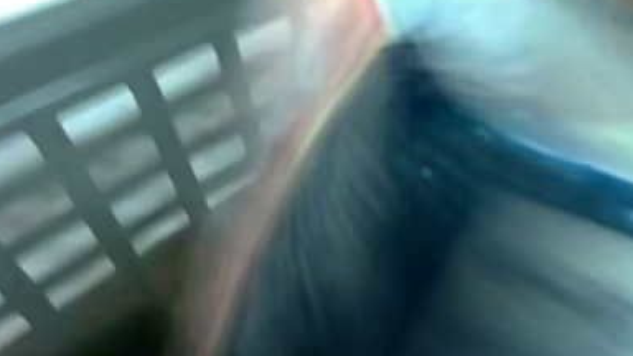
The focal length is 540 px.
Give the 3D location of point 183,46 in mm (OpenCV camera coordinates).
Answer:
(-49, -49, 205)

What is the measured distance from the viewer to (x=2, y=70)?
0.569ft

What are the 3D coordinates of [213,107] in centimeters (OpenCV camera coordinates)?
(-4.2, -2.9, 22.8)

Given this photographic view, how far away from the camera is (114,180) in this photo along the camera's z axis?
0.713 feet

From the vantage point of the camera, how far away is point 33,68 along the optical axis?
0.178 meters

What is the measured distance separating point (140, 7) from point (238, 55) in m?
0.045

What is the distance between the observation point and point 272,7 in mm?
220

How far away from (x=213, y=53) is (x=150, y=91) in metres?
0.028

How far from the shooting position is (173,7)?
0.194 meters

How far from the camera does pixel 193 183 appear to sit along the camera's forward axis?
241 millimetres

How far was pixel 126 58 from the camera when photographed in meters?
0.194

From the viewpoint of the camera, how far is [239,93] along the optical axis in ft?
0.761

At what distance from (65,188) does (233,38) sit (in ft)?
0.273

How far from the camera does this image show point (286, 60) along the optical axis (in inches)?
9.42

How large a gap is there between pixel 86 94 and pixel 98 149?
2.2 cm

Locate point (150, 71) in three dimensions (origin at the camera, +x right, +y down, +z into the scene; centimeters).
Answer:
(-6.0, -3.9, 20.2)

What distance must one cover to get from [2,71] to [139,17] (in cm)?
4.4
